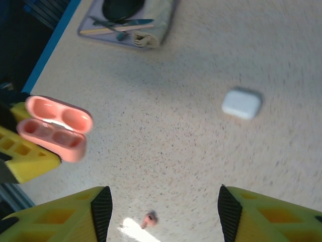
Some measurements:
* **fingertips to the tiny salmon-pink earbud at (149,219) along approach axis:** 16.5 cm
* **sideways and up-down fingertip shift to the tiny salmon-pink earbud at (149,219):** left: 2.4 cm / down: 22.9 cm
